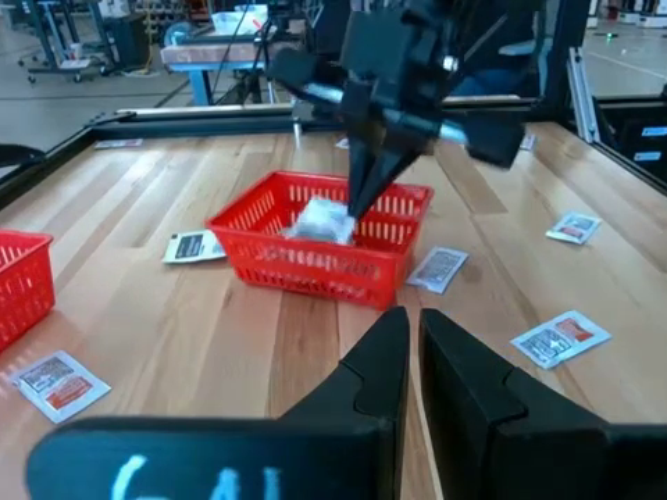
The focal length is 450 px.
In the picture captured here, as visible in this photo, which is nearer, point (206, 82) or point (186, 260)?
point (186, 260)

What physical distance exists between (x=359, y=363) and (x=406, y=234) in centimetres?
32.6

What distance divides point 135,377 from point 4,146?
494 millimetres

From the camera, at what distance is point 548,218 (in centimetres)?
43.7

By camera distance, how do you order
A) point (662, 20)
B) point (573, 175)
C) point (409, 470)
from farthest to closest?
point (662, 20) > point (573, 175) > point (409, 470)

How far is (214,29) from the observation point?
6.310 ft

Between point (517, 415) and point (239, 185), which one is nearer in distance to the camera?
point (517, 415)

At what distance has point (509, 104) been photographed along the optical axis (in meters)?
0.73

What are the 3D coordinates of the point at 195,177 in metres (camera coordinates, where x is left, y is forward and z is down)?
(0.173, 0.588, -0.092)

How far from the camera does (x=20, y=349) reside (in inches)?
12.96

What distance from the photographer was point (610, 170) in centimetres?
53.5

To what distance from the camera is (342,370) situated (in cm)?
7.2

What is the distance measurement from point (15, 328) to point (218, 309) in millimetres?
136

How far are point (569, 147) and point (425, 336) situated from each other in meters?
0.63

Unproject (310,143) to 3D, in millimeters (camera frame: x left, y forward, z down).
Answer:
(33, 681, -159)

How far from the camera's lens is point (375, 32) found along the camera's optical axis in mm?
272

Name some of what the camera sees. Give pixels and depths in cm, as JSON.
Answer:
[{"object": "basket", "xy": [327, 257], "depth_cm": 32.2}]

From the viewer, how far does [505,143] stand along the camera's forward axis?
11.21 inches
